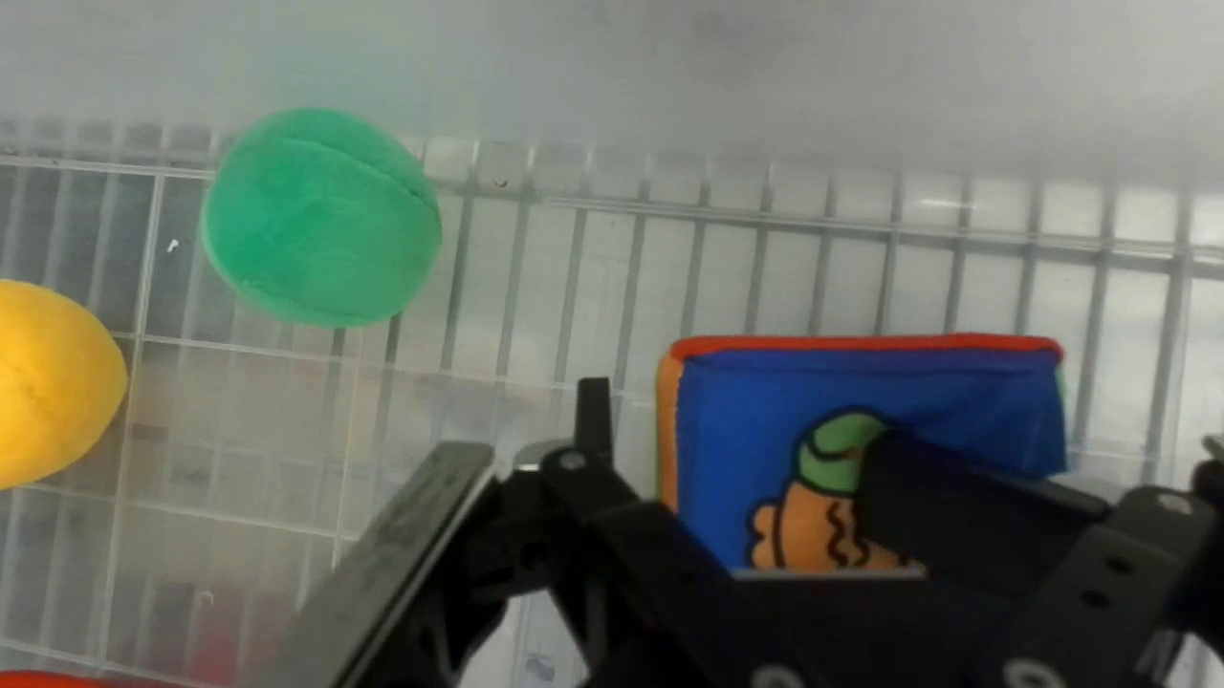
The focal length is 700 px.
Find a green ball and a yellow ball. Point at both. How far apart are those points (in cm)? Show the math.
Green ball: at (320, 219), depth ≈ 19.0 cm
Yellow ball: at (48, 388), depth ≈ 21.0 cm
Difference across the image ≈ 10.1 cm
Depth difference = 21.0 - 19.0 = 2.0 cm
Distance = sqrt(difference across the image^2 + depth difference^2) = sqrt(10.1^2 + 2.0^2) = 10.3 cm
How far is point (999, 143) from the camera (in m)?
0.193
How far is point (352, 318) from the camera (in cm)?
21.1
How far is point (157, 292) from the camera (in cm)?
25.9
